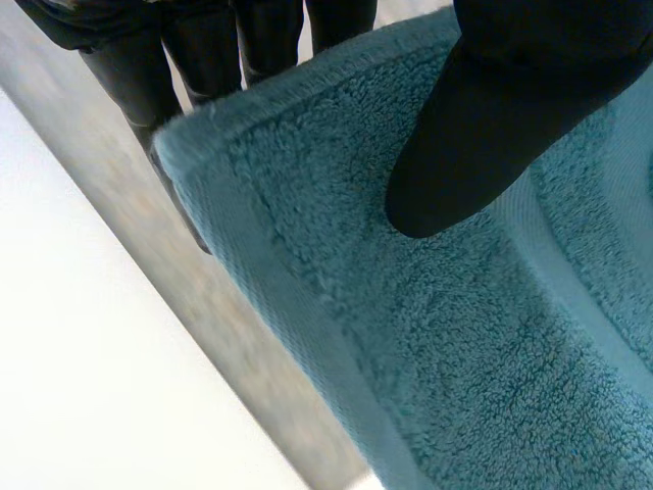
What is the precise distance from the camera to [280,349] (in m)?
0.718

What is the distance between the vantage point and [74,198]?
675 mm

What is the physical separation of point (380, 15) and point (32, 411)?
88.7cm

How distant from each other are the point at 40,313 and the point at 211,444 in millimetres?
360

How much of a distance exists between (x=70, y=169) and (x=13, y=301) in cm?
23.9

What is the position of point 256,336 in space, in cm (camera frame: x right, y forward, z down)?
(-12.7, 71.6, 15.7)

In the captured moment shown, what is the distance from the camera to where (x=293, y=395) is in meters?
0.721

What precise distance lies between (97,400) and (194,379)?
16.1 cm

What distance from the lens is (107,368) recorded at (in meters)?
0.668

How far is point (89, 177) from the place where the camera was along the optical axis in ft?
2.291

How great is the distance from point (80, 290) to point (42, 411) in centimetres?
20.8

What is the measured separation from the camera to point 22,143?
0.664 m

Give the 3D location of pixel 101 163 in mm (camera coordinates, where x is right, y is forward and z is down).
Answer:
(-396, 698, -149)

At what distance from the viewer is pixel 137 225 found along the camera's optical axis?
0.704 metres

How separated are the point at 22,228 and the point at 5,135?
0.510 ft

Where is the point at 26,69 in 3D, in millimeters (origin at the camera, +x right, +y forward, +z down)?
(-520, 685, -308)

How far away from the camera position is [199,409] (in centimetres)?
68.3

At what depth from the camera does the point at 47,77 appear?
686mm
